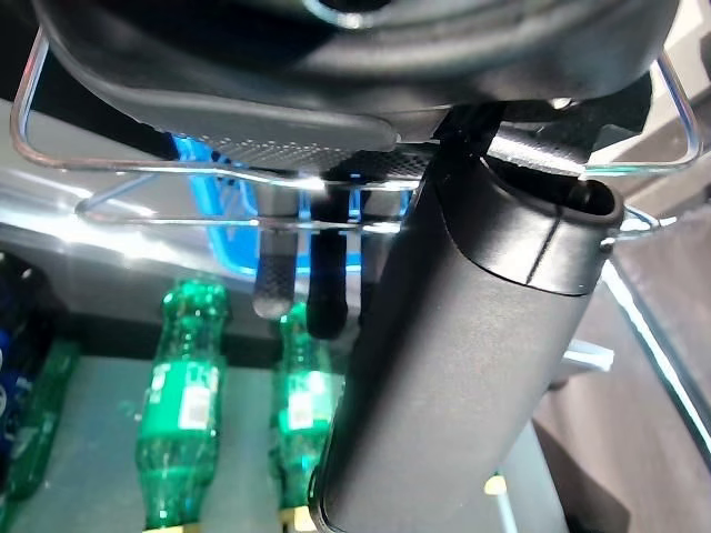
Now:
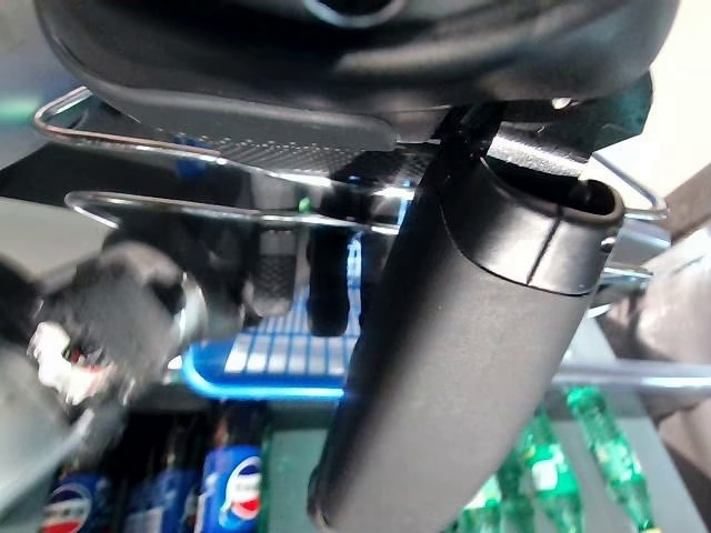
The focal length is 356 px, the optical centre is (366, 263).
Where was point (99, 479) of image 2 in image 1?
out of view
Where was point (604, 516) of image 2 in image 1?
hidden
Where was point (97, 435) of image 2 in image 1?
out of view
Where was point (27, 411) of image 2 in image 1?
out of view
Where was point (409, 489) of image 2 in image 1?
moved
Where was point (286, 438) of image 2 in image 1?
[100, 372]
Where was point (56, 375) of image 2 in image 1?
out of view
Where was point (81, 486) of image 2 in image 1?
out of view
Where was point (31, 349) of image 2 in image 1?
out of view
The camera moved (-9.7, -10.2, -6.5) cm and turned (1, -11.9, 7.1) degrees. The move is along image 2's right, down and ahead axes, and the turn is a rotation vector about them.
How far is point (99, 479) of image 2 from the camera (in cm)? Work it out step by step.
In image 1: out of view, so can't triangulate
Depth ~ 39.8 cm
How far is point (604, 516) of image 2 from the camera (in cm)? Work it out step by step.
In image 1: hidden, so can't triangulate
Depth ~ 76.0 cm
